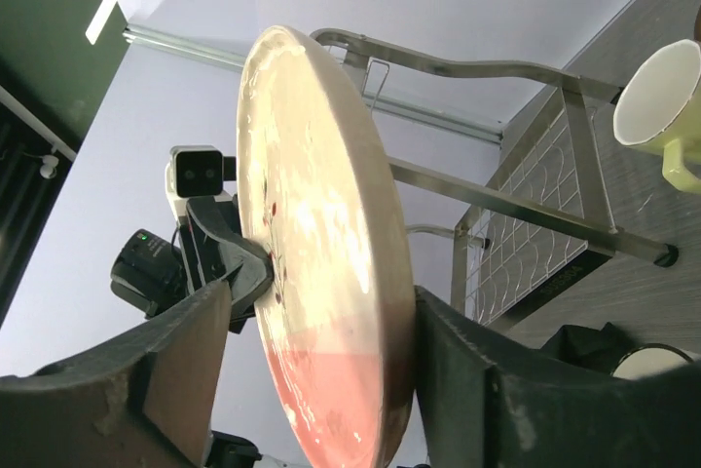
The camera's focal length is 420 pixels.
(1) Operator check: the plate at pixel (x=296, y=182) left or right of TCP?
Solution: left
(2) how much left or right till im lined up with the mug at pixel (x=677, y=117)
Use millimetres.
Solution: right by 257 millimetres
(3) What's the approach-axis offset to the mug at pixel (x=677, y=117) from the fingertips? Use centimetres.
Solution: 18 centimetres
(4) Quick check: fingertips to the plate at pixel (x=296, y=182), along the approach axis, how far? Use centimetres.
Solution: 8 centimetres
